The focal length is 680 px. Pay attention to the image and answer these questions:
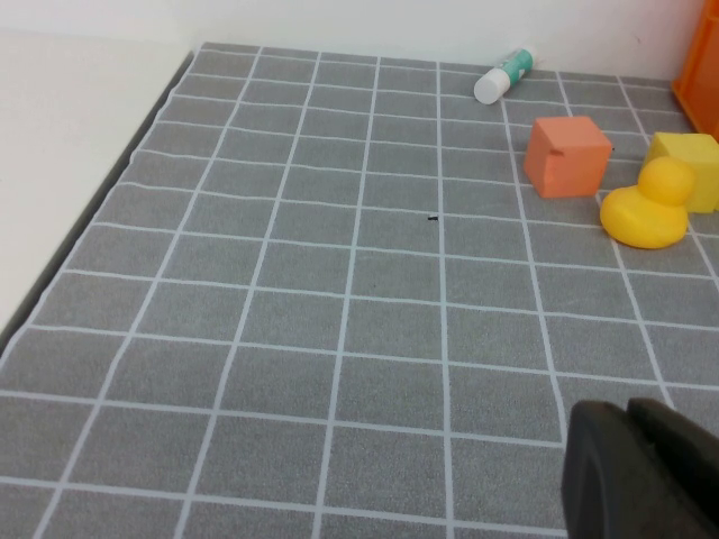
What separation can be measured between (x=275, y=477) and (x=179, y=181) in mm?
227

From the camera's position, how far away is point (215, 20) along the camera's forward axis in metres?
0.58

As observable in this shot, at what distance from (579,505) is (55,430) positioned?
23.6cm

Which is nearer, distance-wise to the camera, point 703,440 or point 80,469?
point 703,440

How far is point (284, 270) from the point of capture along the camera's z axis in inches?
14.31

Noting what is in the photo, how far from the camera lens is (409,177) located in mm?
441

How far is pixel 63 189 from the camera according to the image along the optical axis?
0.41m

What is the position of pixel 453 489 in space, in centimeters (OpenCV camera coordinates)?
(3.8, 8.2, 26.6)

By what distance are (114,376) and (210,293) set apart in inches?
2.61

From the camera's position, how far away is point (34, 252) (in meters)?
0.37

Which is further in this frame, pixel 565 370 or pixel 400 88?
pixel 400 88

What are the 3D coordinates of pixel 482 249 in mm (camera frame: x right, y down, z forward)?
(72, -16, 384)

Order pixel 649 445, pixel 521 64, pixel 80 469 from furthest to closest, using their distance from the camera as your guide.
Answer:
pixel 521 64 → pixel 80 469 → pixel 649 445

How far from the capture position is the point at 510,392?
0.30 meters

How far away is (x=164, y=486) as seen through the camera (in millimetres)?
261

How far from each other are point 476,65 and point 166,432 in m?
0.42

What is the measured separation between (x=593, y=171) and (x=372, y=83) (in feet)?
0.69

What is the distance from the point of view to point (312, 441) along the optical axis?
279mm

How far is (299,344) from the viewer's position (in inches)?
12.66

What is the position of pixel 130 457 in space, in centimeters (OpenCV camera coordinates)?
(-8.9, 7.1, 27.0)

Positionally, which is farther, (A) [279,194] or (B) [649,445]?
(A) [279,194]

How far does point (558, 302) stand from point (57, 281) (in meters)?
0.26

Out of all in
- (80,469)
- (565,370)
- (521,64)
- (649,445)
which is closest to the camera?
(649,445)
